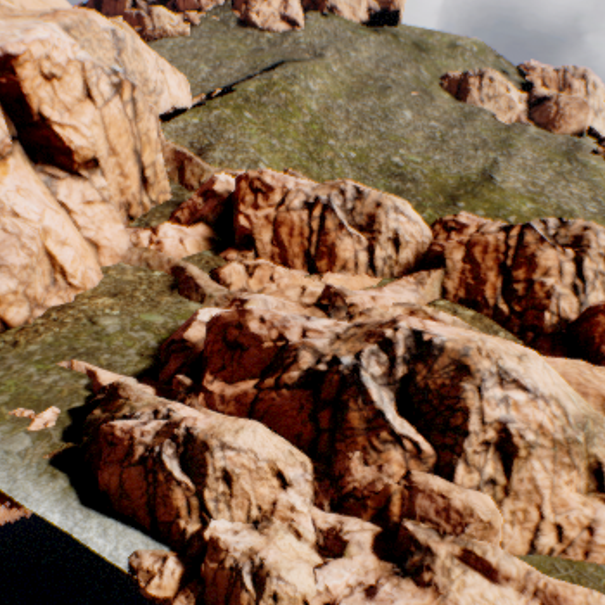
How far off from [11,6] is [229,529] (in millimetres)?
55195

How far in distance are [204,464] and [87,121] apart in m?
33.8

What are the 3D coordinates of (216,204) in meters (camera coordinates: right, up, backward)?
(-7.82, 8.39, -52.09)

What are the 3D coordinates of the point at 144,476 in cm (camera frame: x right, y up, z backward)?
(-611, -672, -2029)

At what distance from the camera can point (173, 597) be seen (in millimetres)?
17254

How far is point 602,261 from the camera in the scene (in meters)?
43.0

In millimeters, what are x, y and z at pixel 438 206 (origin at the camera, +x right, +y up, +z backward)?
(15117, 10155, -65411)

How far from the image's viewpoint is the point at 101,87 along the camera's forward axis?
46.4 m

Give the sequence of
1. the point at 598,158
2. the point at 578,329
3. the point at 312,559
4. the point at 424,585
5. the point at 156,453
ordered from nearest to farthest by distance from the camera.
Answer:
the point at 424,585 < the point at 312,559 < the point at 156,453 < the point at 578,329 < the point at 598,158

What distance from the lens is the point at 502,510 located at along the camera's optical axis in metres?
20.7

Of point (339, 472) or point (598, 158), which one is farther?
point (598, 158)

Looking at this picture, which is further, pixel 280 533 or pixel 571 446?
pixel 571 446

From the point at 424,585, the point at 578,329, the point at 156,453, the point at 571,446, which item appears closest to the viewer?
the point at 424,585

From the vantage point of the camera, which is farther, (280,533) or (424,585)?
(280,533)

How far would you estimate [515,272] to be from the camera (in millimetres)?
43006

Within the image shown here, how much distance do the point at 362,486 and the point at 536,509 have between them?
706 centimetres

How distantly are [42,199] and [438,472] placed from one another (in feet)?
109

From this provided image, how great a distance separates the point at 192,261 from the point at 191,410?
24.2 metres

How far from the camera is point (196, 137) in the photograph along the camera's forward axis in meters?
68.9

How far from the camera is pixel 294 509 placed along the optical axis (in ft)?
65.7

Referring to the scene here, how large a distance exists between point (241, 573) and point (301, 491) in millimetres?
4478

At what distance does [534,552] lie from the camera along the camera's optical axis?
67.7 ft

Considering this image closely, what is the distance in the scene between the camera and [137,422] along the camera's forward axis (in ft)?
72.1
